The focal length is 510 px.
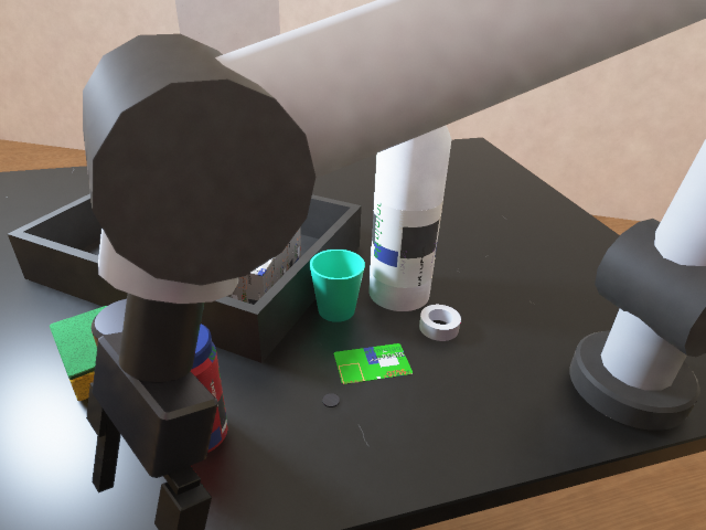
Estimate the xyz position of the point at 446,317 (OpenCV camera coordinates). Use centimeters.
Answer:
(12.5, 7.0, 68.5)

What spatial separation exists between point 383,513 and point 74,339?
390mm

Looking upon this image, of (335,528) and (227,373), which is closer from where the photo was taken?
(335,528)

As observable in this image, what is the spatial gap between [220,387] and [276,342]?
0.510 feet

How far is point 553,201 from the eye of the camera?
1.01m

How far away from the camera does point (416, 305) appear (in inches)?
27.83

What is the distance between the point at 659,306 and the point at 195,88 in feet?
1.52

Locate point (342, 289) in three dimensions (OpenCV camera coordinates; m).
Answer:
(-0.013, 0.031, 0.645)

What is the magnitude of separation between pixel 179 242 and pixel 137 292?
0.04m

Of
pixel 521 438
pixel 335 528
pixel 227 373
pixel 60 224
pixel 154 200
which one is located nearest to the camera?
pixel 154 200

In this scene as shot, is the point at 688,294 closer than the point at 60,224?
Yes

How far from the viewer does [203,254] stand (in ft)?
0.80

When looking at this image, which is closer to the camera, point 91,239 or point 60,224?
point 60,224

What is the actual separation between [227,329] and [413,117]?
0.41 m

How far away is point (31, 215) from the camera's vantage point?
0.90 meters

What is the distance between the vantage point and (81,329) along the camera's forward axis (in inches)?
23.47

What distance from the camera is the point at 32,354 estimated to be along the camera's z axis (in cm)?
61.5

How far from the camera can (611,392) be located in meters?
0.55

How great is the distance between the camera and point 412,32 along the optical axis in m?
0.25

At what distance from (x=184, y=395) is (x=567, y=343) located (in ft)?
1.72

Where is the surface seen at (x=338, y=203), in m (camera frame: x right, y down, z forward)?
(-0.023, -0.097, 0.808)

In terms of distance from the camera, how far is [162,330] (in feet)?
0.92

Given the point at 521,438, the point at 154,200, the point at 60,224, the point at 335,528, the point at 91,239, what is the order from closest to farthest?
the point at 154,200
the point at 335,528
the point at 521,438
the point at 60,224
the point at 91,239
